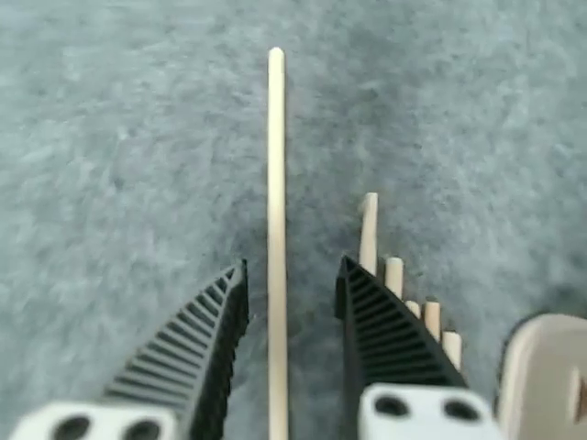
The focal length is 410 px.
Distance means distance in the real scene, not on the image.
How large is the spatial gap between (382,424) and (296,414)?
2.64 inches

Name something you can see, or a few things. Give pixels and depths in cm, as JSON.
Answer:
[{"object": "single chopstick", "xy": [276, 183], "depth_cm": 14.0}]

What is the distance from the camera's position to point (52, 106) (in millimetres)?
142

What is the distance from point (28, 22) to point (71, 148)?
0.167 ft

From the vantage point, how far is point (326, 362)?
5.27 inches

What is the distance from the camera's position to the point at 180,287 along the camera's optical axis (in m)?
0.13

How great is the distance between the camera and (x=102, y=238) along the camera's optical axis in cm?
13.5

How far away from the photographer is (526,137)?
15.0cm

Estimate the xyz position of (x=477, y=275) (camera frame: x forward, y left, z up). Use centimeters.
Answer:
(14.1, -6.3, -1.8)

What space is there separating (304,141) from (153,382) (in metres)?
0.09

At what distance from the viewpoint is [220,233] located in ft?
0.45

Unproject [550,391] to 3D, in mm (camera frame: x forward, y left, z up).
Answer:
(128, -80, -53)

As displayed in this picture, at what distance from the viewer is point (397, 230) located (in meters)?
0.14

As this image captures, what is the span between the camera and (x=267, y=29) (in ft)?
0.49
